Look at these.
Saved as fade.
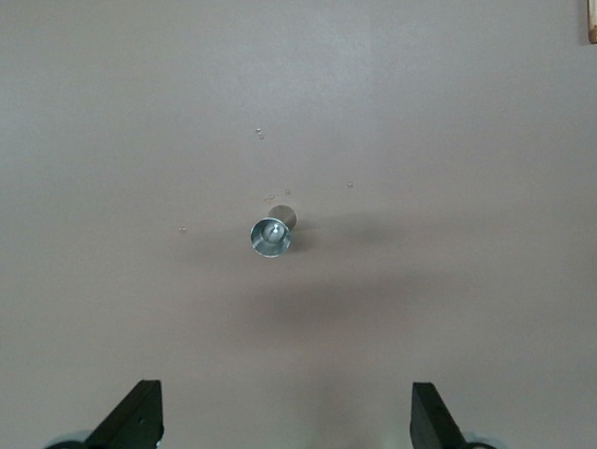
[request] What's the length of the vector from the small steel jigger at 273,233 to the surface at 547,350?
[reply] approximately 0.458m
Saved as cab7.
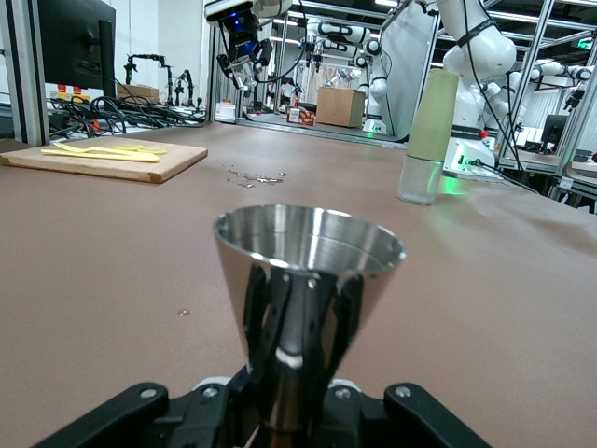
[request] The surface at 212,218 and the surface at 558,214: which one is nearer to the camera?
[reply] the surface at 212,218
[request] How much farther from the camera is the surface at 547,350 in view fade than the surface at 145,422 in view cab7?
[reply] 0.524m
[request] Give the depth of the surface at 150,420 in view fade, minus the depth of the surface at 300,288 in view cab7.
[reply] 0.062m
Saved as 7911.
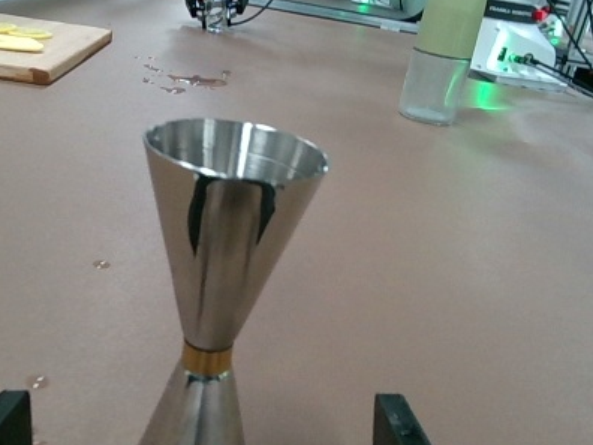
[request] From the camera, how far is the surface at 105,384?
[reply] approximately 0.222m
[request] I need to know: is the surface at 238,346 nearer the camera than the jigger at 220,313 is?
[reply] no
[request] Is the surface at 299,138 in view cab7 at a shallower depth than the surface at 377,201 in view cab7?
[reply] no
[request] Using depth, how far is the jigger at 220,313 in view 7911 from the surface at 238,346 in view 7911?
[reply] approximately 0.107m
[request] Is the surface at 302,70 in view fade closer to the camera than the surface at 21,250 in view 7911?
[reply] no
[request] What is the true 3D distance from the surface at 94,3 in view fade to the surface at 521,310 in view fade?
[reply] approximately 0.740m
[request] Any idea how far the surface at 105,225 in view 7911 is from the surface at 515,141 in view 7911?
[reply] approximately 0.545m
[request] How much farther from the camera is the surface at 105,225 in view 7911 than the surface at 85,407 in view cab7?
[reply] 0.169m
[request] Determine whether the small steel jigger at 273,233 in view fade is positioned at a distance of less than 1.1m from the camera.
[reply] yes
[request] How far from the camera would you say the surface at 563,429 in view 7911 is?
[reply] approximately 0.256m
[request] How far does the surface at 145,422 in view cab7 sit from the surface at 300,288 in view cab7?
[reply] approximately 0.062m
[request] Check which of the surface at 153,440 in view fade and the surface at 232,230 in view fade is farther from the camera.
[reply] the surface at 232,230 in view fade
